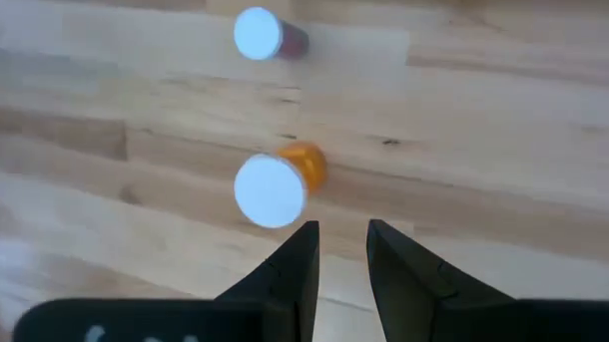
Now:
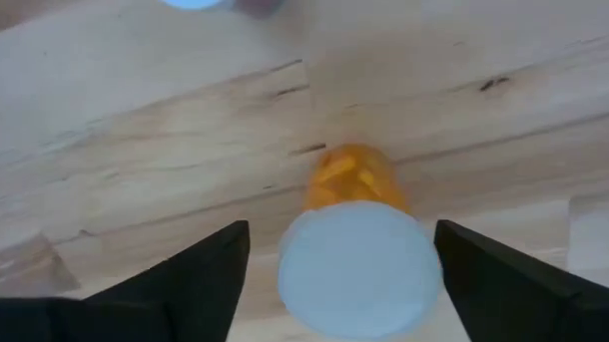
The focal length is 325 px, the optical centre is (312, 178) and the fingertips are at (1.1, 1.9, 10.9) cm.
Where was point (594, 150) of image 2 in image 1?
[433, 201]
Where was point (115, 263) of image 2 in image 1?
[157, 155]
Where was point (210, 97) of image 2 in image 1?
[248, 87]
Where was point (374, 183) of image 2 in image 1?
[312, 169]
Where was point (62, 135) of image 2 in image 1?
[166, 72]
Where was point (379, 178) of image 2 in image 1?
[315, 167]
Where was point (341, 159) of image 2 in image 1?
[300, 148]
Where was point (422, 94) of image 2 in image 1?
[354, 132]
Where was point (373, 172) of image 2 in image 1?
[313, 162]
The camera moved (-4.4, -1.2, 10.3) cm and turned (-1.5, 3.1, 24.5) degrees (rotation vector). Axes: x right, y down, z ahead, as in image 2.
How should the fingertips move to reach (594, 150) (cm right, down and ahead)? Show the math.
In image 1: (433, 201)
Lens distortion: small
With the camera's turn undone = (433, 201) rotated by (1.5, -3.1, -24.5) degrees = (411, 145)
Disparity in x = 411 − 594 = -183 px
Pixels from centre = 411 − 312 = 99 px
Depth = (focal length × move right − pixels from centre × move ahead) / disparity = (325 × (-4.4) − 99 × 10.3) / (-183) = (-1430 − 1019.7) / (-183) = -2449.7 / (-183) = 13.4 cm
Right of the camera ≈ 11.8 cm
Down from the camera ≈ -1.2 cm
Offset = (right, down, depth) − fingertips = (11.8, -1.2, 13.4) − (1.1, 1.9, 10.9) = (10.7, -3.1, 2.5) cm
Between the fingers? no
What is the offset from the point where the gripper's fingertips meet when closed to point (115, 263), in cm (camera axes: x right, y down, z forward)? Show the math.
In image 1: (157, 155)
Lens distortion: small
With the camera's turn undone = (157, 155) rotated by (1.5, -3.1, -24.5) degrees = (138, 218)
Disparity in y = 218 − 263 = -45 px
Pixels from centre = 218 − 178 = 40 px
Depth = (focal length × move down − pixels from centre × move ahead) / disparity = (325 × (-1.2) − 40 × 10.3) / (-45) = (-390 − 412) / (-45) = -802 / (-45) = 17.8 cm
Right of the camera = (x − centre x) × depth / focal length = (115 − 312) × 17.8 / 325 = -10.8 cm
Down from the camera = (y − centre y) × depth / focal length = (263 − 178) × 17.8 / 325 = 4.7 cm
Offset = (right, down, depth) − fingertips = (-10.8, 4.7, 17.8) − (1.1, 1.9, 10.9) = (-11.9, 2.8, 6.9) cm
Between the fingers? no
